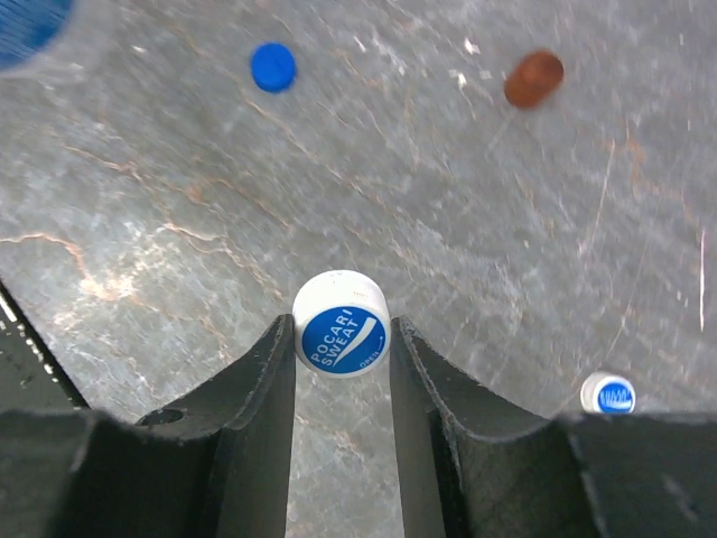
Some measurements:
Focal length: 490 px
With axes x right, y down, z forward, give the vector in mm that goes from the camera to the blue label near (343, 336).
(-2, 19, 139)
